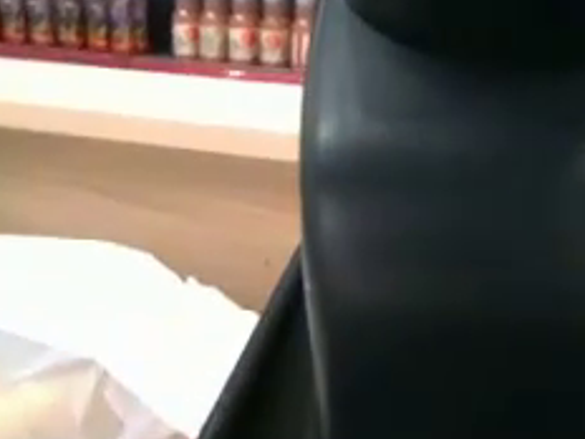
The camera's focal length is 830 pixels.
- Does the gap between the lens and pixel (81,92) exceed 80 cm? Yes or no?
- no
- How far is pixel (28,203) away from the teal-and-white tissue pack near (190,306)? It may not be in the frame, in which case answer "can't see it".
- can't see it
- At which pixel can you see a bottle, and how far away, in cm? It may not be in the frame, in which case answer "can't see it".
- (558,256), 5.8 cm
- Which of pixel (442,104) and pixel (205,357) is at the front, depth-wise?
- pixel (442,104)
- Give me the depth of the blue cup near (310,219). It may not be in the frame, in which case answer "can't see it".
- can't see it
